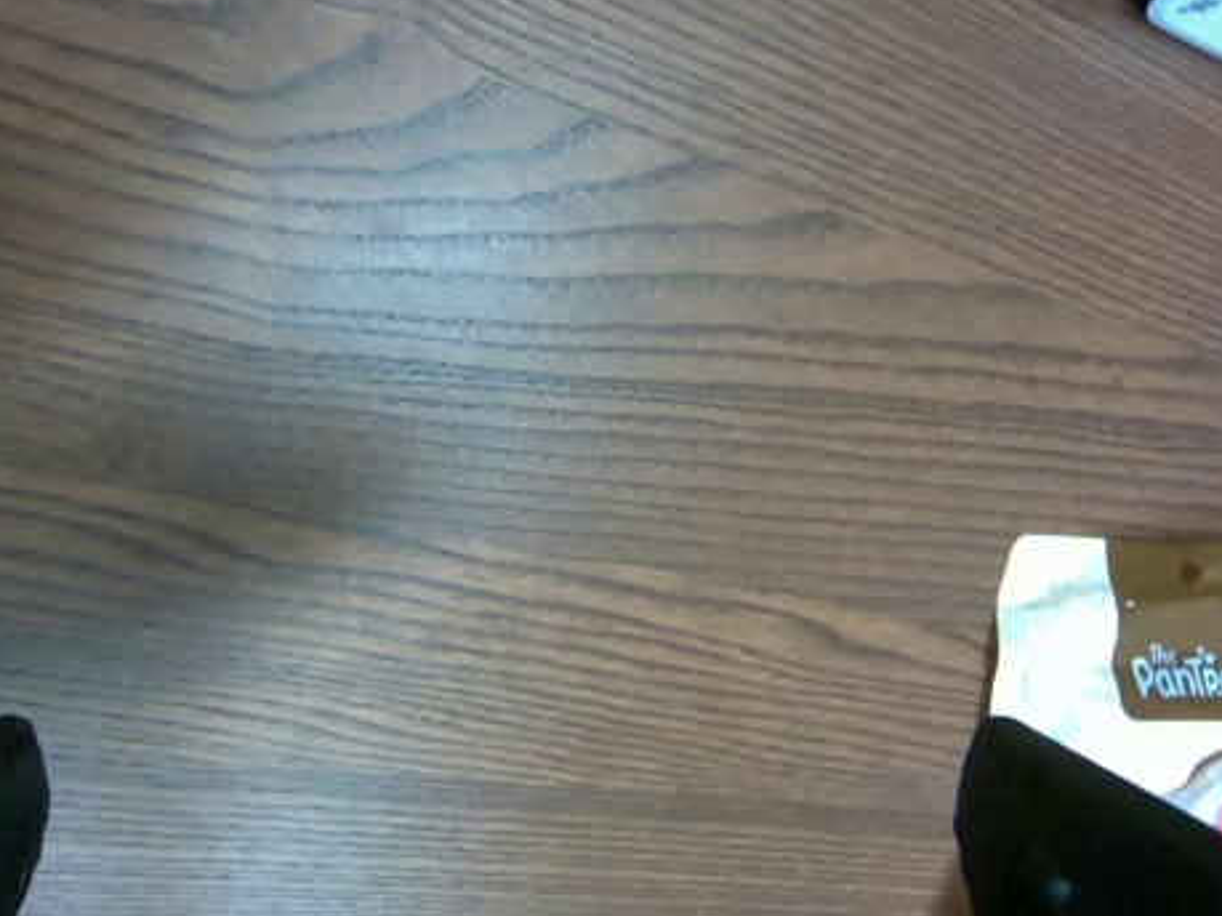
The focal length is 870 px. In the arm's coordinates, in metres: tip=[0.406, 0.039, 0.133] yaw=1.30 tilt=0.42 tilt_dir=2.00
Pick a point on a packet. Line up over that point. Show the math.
Packet: pixel (1162, 632)
Where the gripper would land: (311, 489)
Gap right in the picture ≈ 0.310 m
Gap up in the picture ≈ -0.073 m
Picture right, in the arm's axes = (cos(yaw), sin(yaw)) = (cos(1.30), sin(1.30)) = (0.267, 0.964)
Picture up, in the arm's axes = (-sin(yaw), cos(yaw)) = (-0.964, 0.267)
Move = gap right × picture right + gap up × picture up = 0.310 × (0.267, 0.964) + (-0.073) × (-0.964, 0.267) = (0.153, 0.279) m
Goal = tip + move = (0.406, 0.039) + (0.153, 0.279) = (0.559, 0.318) m
Distance to move = √(0.153² + 0.279²) = 0.318 m
Lined up to begin with (within 0.02 m)? 0.318 ≥ 0.02, so no
